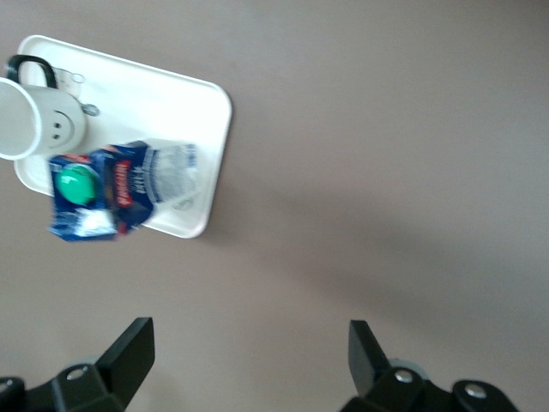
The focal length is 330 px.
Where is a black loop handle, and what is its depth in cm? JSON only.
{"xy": [15, 60], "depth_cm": 39.9}
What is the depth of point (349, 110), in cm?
41.8
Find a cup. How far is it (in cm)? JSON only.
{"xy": [43, 120], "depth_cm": 39.6}
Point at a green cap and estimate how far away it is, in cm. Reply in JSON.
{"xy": [75, 182], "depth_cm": 27.7}
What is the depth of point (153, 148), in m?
0.365
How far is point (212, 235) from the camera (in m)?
0.488
